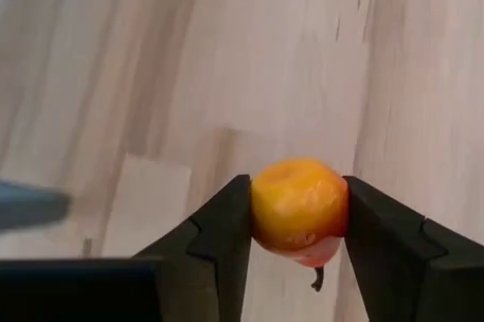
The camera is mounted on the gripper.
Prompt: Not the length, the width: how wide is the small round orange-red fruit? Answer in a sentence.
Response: The width of the small round orange-red fruit is 2.8 centimeters.

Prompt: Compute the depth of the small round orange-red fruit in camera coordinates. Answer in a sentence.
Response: The small round orange-red fruit lies at roughly 8.5 centimeters from the camera.

